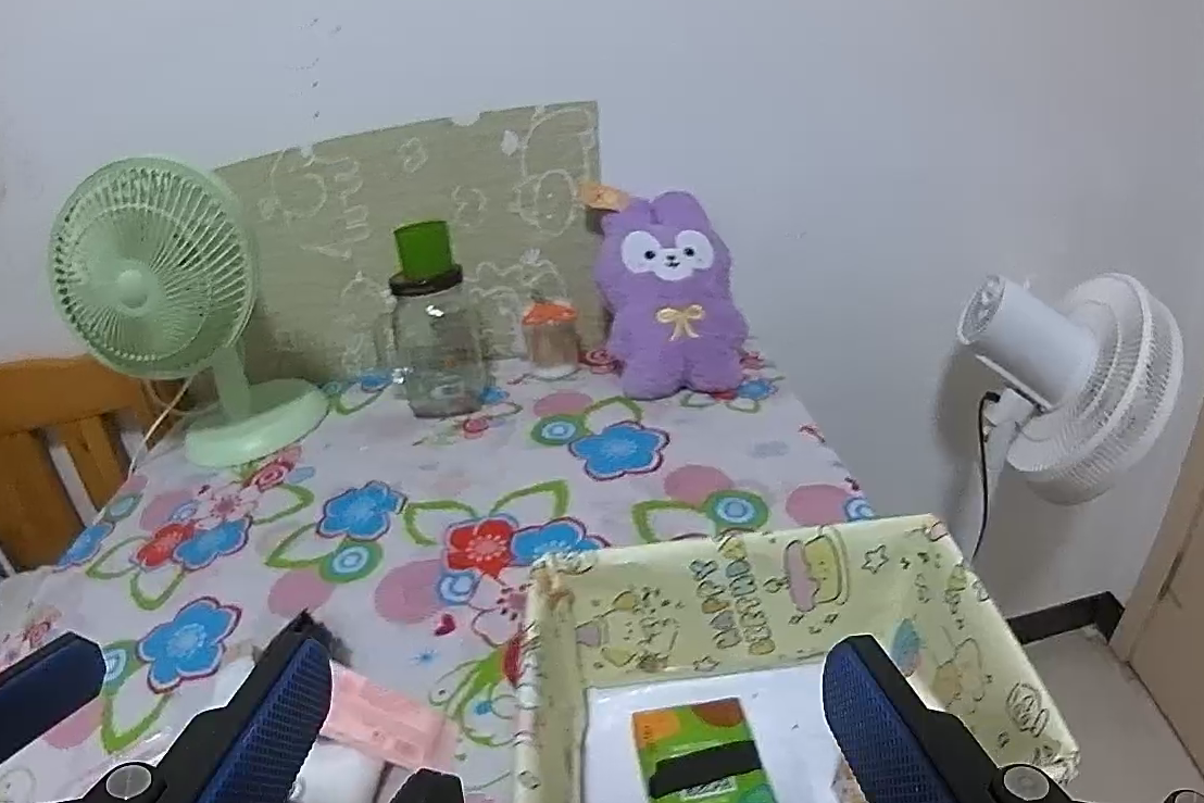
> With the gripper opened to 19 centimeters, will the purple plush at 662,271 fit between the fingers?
yes
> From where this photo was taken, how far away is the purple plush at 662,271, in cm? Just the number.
62.6
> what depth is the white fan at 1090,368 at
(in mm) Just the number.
579
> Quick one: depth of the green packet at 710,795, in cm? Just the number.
25.1
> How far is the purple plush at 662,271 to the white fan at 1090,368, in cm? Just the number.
49.9
